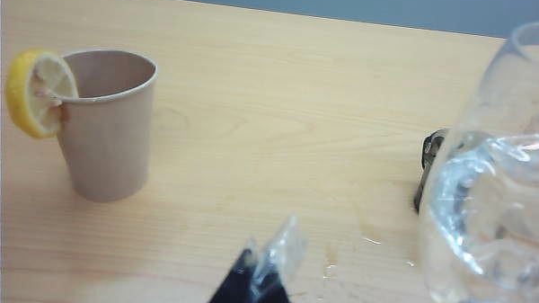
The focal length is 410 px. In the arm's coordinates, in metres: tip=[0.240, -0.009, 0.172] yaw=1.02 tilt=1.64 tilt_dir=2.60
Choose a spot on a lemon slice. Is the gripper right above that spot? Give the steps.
Lemon slice: pixel (29, 96)
Going straight down, the gripper lands: below the image
Gap right in the image ~ -0.138 m
Gap up in the image ~ 0.135 m
Image right, in the arm's axes = (cos(yaw), sin(yaw)) = (cos(1.02), sin(1.02)) = (0.523, 0.852)
Image up, in the arm's axes = (-sin(yaw), cos(yaw)) = (-0.852, 0.523)
Move = gap right * image right + gap up * image up = -0.138 * (0.523, 0.852) + 0.135 * (-0.852, 0.523) = (-0.187, -0.047) m
New position = tip + move = (0.240, -0.009) + (-0.187, -0.047) = (0.053, -0.056) m
Length of the move = sqrt((-0.187)**2 + (-0.047)**2) = 0.193 m
Lined up (within 0.02 m)? 0.193 >= 0.02, so no
